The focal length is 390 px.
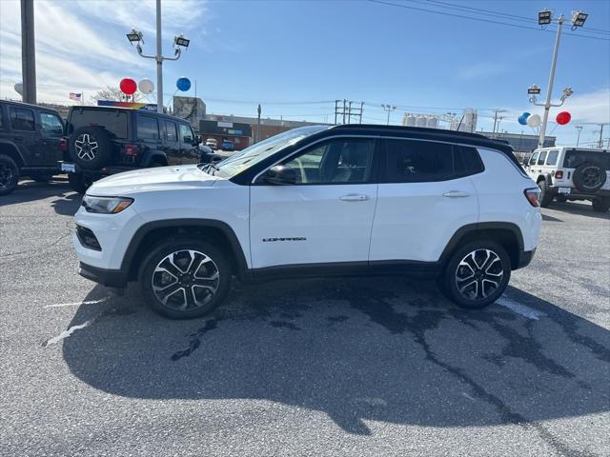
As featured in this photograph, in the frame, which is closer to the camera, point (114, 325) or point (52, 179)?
point (114, 325)

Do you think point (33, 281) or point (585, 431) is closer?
point (585, 431)

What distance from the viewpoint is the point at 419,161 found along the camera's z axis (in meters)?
3.86

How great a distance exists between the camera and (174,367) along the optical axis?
288 centimetres

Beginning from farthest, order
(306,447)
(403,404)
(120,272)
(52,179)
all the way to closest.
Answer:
(52,179), (120,272), (403,404), (306,447)

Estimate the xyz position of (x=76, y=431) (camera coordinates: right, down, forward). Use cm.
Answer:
(-131, 117, 222)

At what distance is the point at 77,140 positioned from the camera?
25.5ft

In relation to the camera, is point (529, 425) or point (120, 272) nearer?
point (529, 425)

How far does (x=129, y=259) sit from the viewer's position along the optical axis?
330cm

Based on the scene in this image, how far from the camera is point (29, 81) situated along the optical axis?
13.6 metres

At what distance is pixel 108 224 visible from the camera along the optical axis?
324 cm

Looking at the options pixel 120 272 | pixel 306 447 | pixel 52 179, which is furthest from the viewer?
pixel 52 179

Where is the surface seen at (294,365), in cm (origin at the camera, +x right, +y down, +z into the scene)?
(-9, 106, 300)

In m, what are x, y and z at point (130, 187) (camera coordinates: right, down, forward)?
(-1.51, -0.36, 3.34)

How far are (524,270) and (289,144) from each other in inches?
170

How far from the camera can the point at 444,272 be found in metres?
4.11

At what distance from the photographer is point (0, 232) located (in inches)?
237

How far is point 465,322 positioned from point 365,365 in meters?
1.46

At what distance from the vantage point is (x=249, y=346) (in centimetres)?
323

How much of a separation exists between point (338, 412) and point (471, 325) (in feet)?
6.60

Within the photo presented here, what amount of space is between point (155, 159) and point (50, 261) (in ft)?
14.1

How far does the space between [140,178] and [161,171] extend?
37cm

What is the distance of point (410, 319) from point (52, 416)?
120 inches
